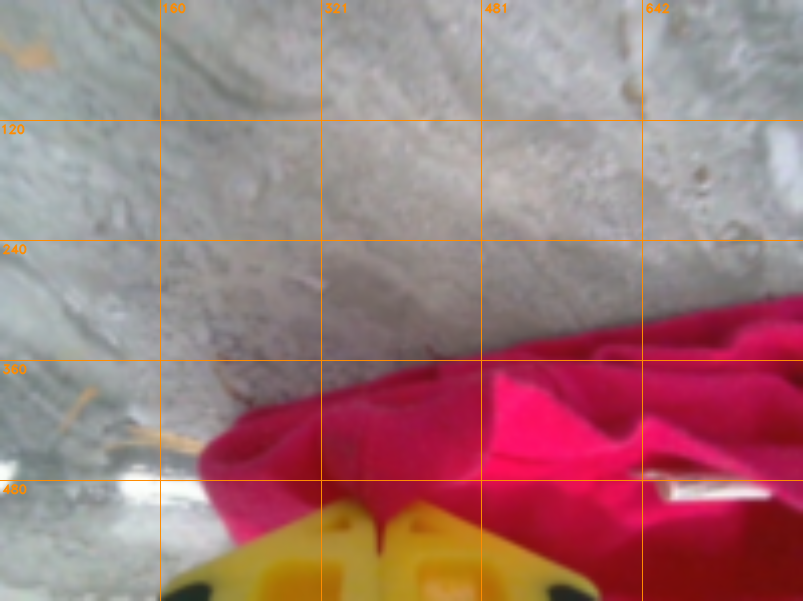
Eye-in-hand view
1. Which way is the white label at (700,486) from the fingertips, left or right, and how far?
right by 8.1 cm
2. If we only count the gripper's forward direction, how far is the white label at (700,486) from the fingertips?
3.5 cm
